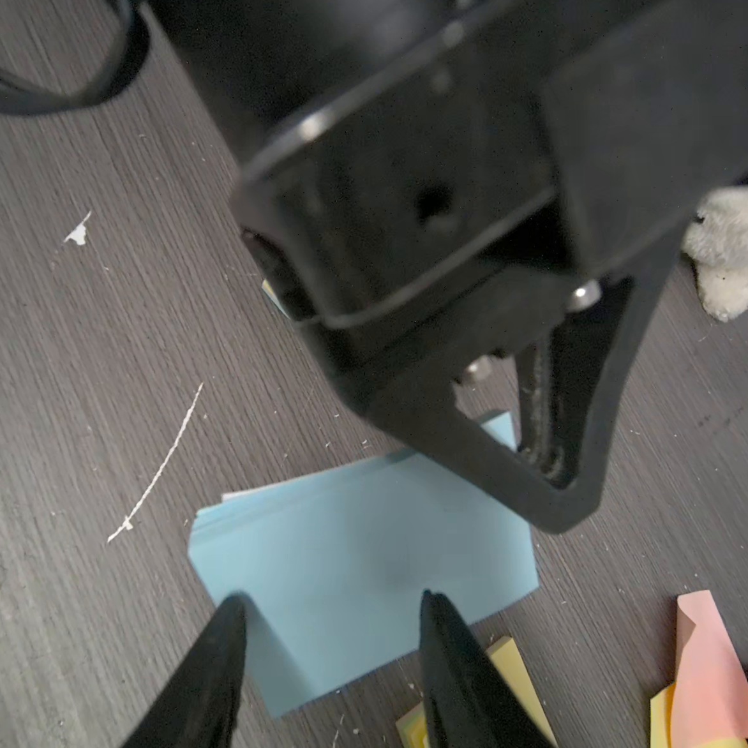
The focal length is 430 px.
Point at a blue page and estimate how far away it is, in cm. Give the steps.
Pixel: (354, 536)
Edge pixels: (325, 471), (411, 650)
Span in the image = sqrt((411 - 325)**2 + (650 - 471)**2) = 199 px
True span ~ 4.8 cm
Distance from the camera = focal length * true span / span in the image = 430 * 4.8 / 199 = 10.4 cm
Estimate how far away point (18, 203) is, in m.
0.22
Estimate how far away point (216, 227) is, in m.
0.25
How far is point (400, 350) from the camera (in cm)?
6.2
